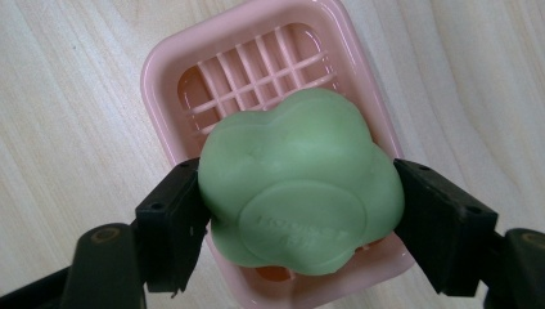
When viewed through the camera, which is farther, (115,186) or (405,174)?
(115,186)

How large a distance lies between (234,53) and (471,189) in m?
0.13

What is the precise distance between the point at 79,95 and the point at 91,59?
0.02m

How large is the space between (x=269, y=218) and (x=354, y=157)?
2.7cm

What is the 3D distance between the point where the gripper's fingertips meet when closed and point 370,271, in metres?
0.05

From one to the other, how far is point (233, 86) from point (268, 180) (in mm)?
63

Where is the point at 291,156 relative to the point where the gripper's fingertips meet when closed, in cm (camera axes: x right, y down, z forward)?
(-0.4, -0.6, -4.5)

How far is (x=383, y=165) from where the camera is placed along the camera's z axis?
0.08m

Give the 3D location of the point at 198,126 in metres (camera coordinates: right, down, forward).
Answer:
(-0.031, -0.012, 0.119)

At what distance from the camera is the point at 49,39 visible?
137mm

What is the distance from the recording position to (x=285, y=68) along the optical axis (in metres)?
0.12

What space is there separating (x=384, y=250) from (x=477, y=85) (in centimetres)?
9.1

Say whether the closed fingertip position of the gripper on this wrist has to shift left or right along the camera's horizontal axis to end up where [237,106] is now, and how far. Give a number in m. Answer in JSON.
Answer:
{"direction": "left", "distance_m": 0.024}

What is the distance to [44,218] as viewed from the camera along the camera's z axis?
146 mm

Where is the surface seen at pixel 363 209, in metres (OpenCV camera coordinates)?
(0.024, 0.014, 0.073)

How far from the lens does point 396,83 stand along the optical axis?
134 mm

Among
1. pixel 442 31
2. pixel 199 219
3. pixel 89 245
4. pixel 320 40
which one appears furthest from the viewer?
pixel 442 31

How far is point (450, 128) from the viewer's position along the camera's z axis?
0.447 ft

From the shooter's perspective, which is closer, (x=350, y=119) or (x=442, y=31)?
(x=350, y=119)

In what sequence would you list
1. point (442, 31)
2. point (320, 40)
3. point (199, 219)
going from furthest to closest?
point (442, 31) → point (320, 40) → point (199, 219)

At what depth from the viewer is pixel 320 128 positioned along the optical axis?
6.7 centimetres

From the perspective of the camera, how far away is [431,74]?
0.13 m

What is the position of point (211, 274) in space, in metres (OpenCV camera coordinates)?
(-0.032, 0.064, 0.147)

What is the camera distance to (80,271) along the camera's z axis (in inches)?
2.08

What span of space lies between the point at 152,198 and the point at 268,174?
3.0 centimetres

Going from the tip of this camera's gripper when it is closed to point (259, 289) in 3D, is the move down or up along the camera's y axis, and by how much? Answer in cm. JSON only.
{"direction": "down", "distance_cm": 4.9}
